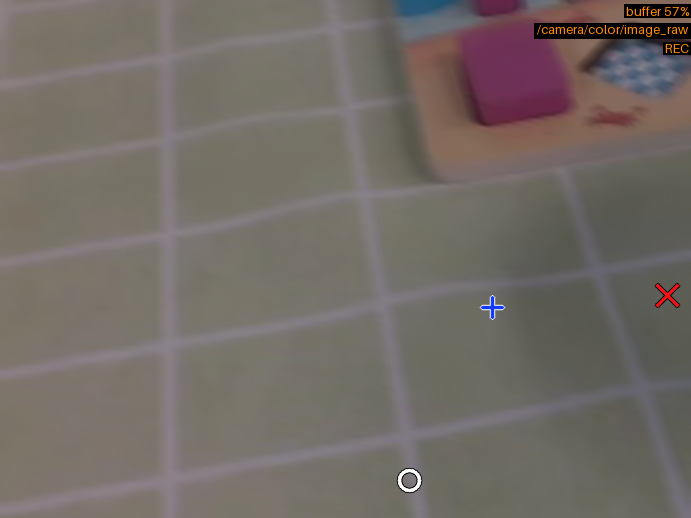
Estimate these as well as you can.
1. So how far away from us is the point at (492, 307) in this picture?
Around 12.5 inches.
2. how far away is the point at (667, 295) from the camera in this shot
Around 12.2 inches.
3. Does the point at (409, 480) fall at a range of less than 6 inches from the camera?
No.
